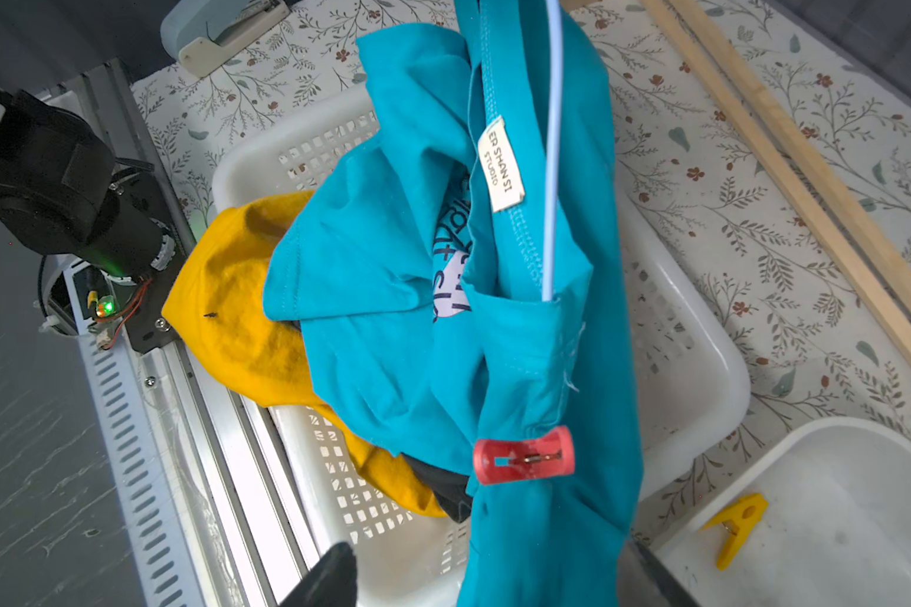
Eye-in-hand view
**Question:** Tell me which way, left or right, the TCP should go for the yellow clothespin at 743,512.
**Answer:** right

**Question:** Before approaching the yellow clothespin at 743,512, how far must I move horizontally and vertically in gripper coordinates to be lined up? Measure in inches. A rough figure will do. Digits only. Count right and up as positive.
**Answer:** (7, -6)

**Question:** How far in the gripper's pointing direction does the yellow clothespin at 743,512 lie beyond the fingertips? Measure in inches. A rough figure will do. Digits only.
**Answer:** 6

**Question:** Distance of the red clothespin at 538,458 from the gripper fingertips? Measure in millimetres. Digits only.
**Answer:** 45

